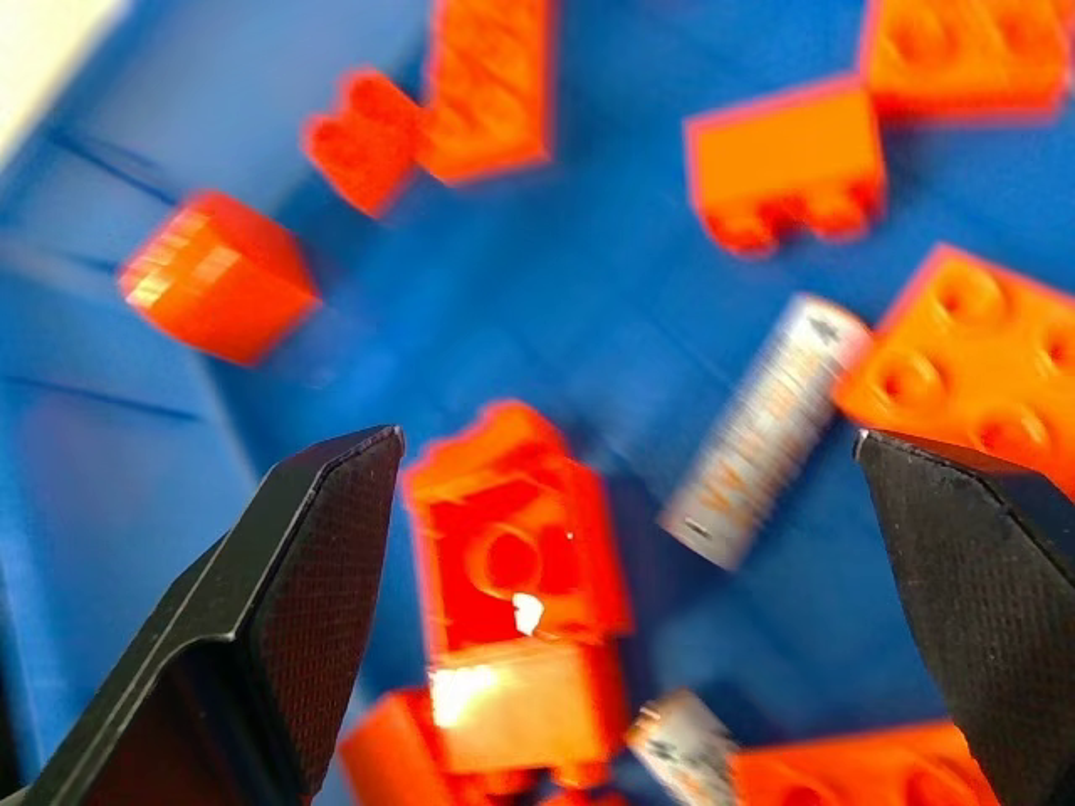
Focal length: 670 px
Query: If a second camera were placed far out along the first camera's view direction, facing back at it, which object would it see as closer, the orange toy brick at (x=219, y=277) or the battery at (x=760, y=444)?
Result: The orange toy brick
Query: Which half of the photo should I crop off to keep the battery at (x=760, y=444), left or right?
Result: Left
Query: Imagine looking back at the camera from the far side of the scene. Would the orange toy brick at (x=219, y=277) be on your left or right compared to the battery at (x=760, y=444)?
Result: Right
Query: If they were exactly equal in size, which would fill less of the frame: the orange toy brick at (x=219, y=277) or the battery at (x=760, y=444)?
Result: The orange toy brick
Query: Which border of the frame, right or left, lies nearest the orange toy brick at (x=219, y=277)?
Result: Left
